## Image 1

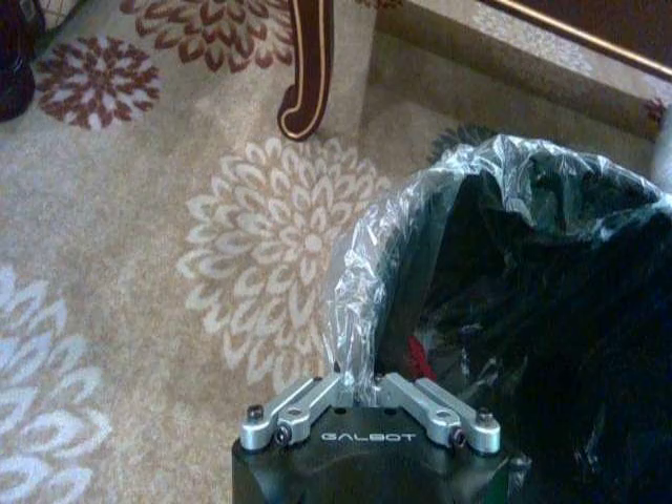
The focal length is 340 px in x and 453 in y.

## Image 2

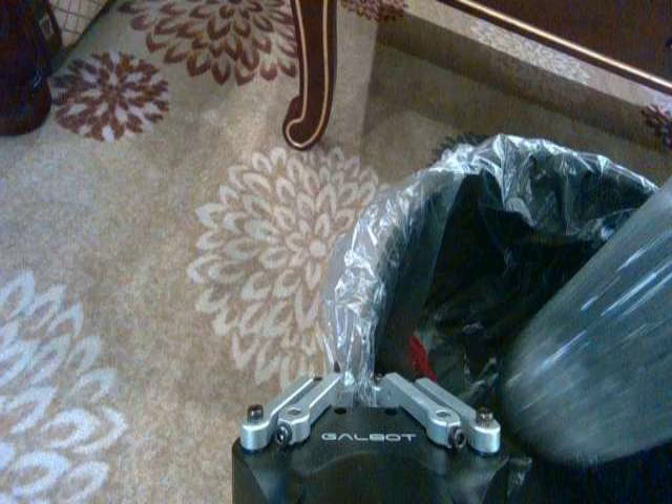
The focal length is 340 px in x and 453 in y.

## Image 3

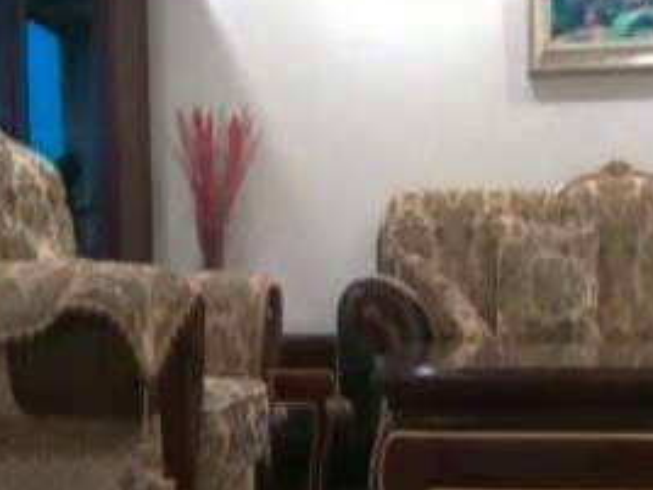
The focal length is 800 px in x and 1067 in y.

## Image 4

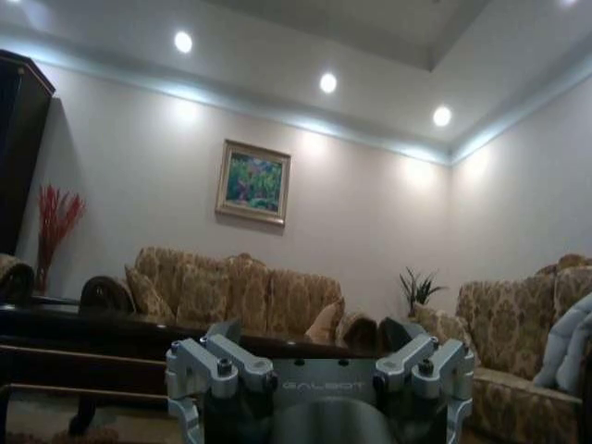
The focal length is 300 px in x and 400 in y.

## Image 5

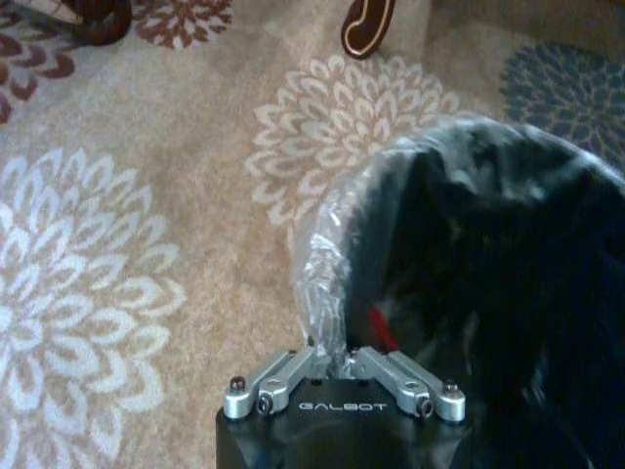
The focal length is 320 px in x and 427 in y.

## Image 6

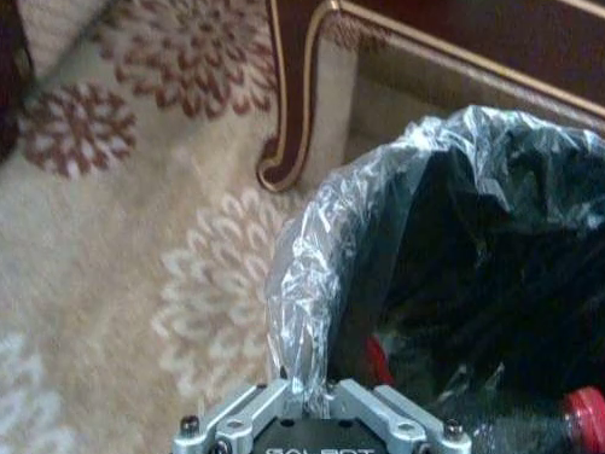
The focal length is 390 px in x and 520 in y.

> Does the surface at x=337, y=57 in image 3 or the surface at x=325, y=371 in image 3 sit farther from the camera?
the surface at x=337, y=57 in image 3
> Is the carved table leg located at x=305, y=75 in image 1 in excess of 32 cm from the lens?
yes
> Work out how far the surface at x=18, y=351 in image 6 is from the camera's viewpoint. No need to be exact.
51 cm
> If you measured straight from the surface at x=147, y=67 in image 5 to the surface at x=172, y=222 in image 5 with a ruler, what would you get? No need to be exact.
28 cm
